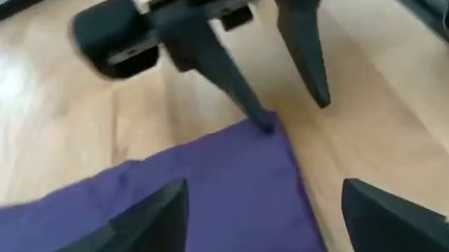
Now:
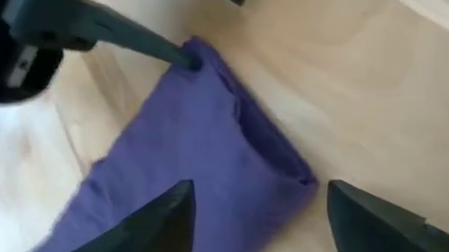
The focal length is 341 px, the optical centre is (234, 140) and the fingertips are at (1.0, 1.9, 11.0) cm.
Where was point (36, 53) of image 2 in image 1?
[148, 48]
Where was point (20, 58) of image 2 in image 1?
[134, 46]
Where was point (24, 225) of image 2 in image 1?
[20, 177]
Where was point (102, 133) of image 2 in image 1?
[151, 139]
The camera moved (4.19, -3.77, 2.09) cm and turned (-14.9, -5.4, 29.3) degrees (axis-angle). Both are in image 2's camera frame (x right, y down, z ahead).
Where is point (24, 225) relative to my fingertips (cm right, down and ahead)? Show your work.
In image 1: (20, 177)
Lens distortion: small
Without the rotation = (20, 177) rotated by (14.9, 5.4, -29.3) degrees = (87, 177)
Shift in x = 87 − 24 = 63 px
Pixels from centre = 87 − 234 = -147 px
Depth = (focal length × move right − pixels from centre × move ahead) ÷ shift = (341 × 4.19 − (-147) × 2.09) ÷ 63 = (1428.79 − (-307.23)) ÷ 63 = 1736.02 ÷ 63 = 27.6 cm
Right of the camera ≈ -17.2 cm
Down from the camera ≈ 6.9 cm
From the fingertips = (right, down, depth) − fingertips = (-17.2, 6.9, 27.6) − (1.0, 1.9, 11.0) = (-18.2, 5.0, 16.6) cm
Is that point where the fingertips would close? no
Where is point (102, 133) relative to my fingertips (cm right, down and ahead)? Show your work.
In image 1: (151, 139)
Lens distortion: small
Without the rotation = (151, 139) rotated by (14.9, 5.4, -29.3) degrees = (170, 86)
Shift in x = 170 − 102 = 68 px
Pixels from centre = 170 − 234 = -64 px
Depth = (focal length × move right − pixels from centre × move ahead) ÷ shift = (341 × 4.19 − (-64) × 2.09) ÷ 68 = (1428.79 − (-133.76)) ÷ 68 = 1562.55 ÷ 68 = 23.0 cm
Right of the camera = (x − centre x) × depth ÷ focal length = (102 − 234) × 23.0 ÷ 341 = -8.9 cm
Down from the camera = (y − centre y) × depth ÷ focal length = (133 − 140) × 23.0 ÷ 341 = -0.5 cm
From the fingertips = (right, down, depth) − fingertips = (-8.9, -0.5, 23.0) − (1.0, 1.9, 11.0) = (-9.9, -2.4, 12.0) cm
Is that point where the fingertips would close? no
